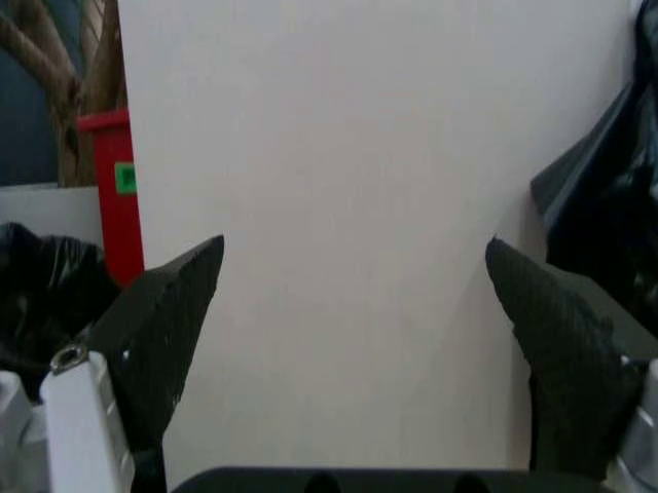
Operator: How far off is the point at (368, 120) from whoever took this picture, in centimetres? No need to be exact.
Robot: 41 cm
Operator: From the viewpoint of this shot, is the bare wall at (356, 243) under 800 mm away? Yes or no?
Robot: yes
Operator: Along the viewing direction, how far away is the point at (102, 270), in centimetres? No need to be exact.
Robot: 59 cm
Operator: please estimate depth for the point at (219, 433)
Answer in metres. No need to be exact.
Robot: 0.48 m
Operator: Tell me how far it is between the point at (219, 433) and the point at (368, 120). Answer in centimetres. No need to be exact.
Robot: 39 cm
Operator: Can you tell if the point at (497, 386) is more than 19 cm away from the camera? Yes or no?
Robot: yes
